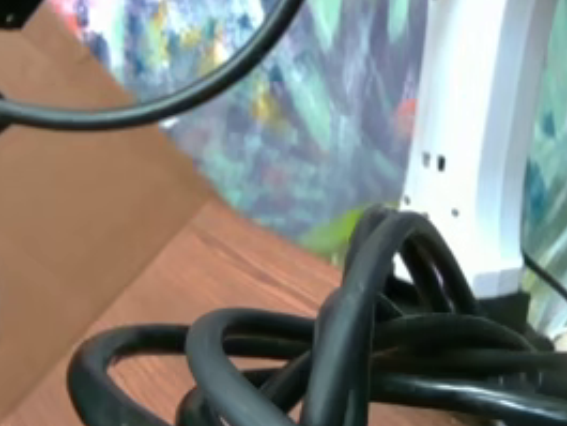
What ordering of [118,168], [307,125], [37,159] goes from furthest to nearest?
[307,125], [118,168], [37,159]

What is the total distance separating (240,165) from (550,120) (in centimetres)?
65.0

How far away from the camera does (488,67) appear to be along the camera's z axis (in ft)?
1.100

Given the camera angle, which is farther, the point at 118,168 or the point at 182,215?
the point at 182,215

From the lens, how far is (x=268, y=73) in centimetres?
95.1

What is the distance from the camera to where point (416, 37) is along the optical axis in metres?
1.069

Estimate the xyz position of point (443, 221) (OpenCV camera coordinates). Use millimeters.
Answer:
(83, 5, 356)

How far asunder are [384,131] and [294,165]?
170mm

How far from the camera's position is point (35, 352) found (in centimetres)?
85.3

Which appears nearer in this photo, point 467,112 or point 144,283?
point 467,112

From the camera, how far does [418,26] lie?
3.486ft

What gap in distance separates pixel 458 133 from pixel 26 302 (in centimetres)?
63.9

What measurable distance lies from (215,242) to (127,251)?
0.119m

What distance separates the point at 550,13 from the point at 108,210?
62.7cm

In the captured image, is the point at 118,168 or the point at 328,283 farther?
the point at 118,168

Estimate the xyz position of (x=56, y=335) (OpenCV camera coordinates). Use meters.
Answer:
(-0.277, 0.150, 0.863)

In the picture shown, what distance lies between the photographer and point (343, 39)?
99.9cm

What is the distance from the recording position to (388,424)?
53.6 centimetres

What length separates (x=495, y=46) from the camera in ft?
1.092

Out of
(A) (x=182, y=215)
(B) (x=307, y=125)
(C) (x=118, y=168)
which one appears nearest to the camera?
(C) (x=118, y=168)

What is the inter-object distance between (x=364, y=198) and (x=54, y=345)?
50.7cm

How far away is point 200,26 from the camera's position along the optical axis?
0.885 m

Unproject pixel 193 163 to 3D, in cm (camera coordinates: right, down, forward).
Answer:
(-11.4, -6.2, 91.4)
